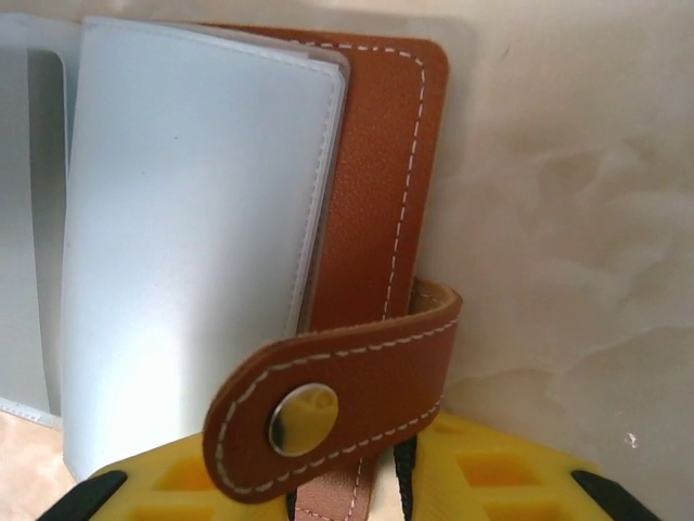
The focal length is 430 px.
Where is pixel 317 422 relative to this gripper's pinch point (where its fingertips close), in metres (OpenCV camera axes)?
(-0.005, -0.014, -0.036)

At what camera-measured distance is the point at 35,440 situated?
132 millimetres

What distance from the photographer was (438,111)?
0.228 ft

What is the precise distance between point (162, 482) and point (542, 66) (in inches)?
3.53

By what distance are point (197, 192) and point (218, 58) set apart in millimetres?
22

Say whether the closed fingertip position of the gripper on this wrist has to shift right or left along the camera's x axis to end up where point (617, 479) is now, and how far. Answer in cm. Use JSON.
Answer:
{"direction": "right", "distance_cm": 5.1}

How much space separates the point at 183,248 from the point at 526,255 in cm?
6.2

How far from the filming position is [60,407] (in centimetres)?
10.6

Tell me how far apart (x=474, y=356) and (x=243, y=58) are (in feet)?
0.224

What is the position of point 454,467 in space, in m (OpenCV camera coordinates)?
(0.016, 0.031, 0.065)

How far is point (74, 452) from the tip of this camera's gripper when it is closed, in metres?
0.067

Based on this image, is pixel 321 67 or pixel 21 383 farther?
pixel 21 383

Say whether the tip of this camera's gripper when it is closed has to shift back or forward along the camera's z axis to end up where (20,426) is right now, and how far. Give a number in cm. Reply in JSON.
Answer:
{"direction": "forward", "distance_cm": 4.0}

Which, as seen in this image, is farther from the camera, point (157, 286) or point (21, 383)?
point (21, 383)

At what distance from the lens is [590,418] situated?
0.263 feet

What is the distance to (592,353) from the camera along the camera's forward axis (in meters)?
0.078

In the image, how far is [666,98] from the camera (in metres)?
0.067

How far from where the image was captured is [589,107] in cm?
7.1

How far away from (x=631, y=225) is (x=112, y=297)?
96 mm

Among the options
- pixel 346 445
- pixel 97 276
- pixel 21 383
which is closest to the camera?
pixel 346 445

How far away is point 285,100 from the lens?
0.224 feet

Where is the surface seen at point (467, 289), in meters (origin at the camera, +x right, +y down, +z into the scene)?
(0.023, 0.005, 0.082)

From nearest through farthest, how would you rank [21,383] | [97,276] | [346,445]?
[346,445] → [97,276] → [21,383]

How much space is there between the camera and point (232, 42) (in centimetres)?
6.8

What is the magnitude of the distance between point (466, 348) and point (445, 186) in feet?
0.106

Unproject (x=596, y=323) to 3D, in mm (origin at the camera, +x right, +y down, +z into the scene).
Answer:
(45, 11, 77)
